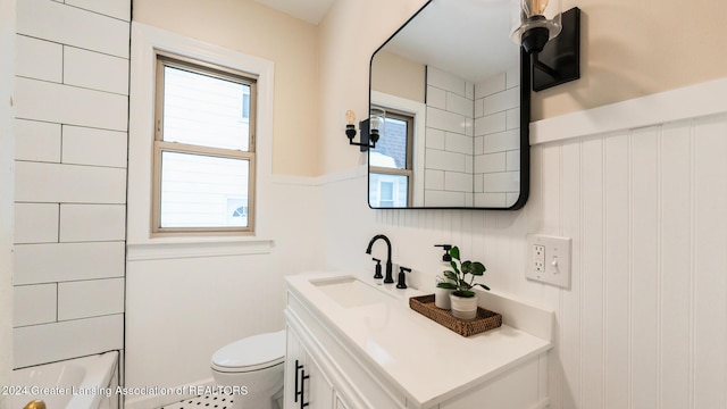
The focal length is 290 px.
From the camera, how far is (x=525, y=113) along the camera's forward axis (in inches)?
32.4

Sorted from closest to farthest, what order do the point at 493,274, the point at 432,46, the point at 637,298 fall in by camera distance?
the point at 637,298, the point at 493,274, the point at 432,46

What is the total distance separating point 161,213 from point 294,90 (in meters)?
1.24

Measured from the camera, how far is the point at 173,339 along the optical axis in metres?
1.76

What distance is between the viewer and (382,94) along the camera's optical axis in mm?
1433

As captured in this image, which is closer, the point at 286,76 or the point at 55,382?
the point at 55,382

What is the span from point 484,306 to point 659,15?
0.84 meters

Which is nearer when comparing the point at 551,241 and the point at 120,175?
the point at 551,241

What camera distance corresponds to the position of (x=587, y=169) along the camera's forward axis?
71 cm

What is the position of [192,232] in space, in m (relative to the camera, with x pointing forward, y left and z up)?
(1.90, 1.13, -0.18)

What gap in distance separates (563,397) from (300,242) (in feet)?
5.74

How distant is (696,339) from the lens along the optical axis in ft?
1.85

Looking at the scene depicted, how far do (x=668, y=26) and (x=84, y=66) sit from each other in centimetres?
236

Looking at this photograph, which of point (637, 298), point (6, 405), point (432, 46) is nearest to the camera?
point (6, 405)

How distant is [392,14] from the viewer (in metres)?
1.41

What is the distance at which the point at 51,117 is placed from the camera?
147 centimetres

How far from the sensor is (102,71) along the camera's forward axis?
1.58m

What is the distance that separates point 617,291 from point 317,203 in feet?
5.95

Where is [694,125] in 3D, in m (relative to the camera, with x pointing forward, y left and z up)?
(0.57, -0.65, 0.16)

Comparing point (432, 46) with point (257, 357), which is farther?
point (257, 357)

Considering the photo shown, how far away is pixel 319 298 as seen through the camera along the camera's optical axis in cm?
111

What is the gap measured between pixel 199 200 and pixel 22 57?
1041mm

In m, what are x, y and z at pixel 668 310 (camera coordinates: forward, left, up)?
(0.60, -0.63, -0.22)
